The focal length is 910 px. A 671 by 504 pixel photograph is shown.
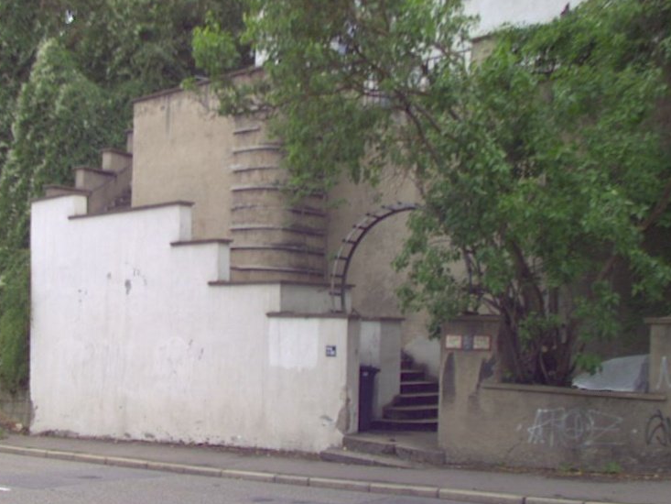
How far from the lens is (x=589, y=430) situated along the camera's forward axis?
11725mm

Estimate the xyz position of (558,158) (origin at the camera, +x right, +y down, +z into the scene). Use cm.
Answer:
(251, -103, 1146)

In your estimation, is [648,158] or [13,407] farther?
[13,407]

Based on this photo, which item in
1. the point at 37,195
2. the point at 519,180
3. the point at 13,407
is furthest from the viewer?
the point at 37,195

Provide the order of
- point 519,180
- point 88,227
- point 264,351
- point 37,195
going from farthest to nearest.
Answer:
point 37,195 > point 88,227 > point 264,351 > point 519,180

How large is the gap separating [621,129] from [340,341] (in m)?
4.82

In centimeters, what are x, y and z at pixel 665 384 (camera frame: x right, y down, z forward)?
(371, 151, 1133)

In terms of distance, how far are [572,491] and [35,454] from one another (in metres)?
10.1

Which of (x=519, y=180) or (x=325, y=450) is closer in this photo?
(x=519, y=180)

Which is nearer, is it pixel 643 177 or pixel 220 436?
pixel 643 177

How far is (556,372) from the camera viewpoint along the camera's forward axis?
14.8 meters

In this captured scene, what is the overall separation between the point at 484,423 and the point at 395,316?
3180mm

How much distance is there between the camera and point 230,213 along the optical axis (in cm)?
1833

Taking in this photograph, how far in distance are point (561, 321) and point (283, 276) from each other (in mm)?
6971

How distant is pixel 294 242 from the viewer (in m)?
18.0

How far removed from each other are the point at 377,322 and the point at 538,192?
4.49m

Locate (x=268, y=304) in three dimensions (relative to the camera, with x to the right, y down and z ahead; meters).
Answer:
(-1.11, 0.82, 14.99)

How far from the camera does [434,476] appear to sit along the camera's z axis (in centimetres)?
1174

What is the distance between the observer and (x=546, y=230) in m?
12.4

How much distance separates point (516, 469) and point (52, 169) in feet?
53.2

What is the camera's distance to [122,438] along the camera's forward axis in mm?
17276

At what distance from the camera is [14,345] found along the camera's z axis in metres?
19.9

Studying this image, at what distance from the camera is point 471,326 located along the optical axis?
1266cm
